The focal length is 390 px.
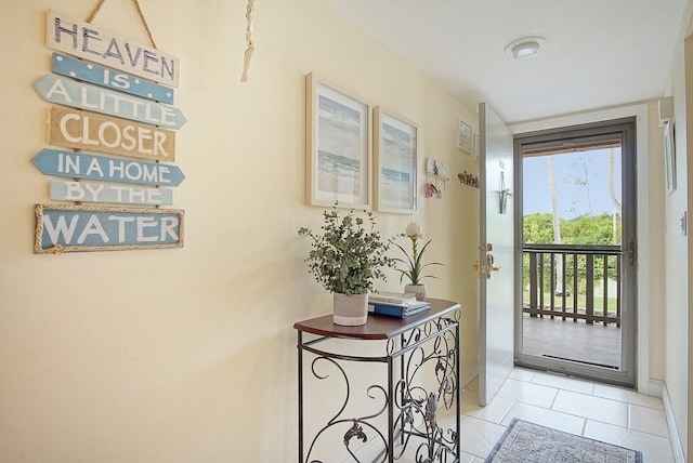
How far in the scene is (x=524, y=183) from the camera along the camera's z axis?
3.50m

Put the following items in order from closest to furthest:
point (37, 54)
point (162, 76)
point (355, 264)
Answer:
point (37, 54), point (162, 76), point (355, 264)

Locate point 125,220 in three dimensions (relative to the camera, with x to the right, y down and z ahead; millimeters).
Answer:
(-580, -30, 1010)

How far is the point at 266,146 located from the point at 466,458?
1.85 m

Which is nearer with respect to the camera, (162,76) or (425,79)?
(162,76)

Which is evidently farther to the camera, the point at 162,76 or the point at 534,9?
the point at 534,9

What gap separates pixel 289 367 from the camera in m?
1.50

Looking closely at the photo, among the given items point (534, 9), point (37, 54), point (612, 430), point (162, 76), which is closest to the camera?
point (37, 54)

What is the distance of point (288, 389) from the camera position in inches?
58.7

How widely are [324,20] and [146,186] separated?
3.58 ft

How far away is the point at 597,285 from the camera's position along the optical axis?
3.63 meters

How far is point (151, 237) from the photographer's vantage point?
41.9 inches

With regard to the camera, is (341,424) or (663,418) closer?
(341,424)

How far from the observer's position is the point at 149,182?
1055 mm

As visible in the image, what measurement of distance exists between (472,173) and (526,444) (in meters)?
1.94

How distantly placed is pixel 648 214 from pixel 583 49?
146 centimetres

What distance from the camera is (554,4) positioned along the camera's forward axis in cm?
167

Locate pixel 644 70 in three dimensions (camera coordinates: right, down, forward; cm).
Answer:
(182, -98, 235)

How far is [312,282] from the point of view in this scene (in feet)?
5.24

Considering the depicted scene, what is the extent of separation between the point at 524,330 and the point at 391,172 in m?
2.72

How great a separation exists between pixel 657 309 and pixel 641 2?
217cm

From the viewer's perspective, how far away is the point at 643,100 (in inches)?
112

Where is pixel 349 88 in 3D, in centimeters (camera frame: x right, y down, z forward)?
(1, -67, 179)
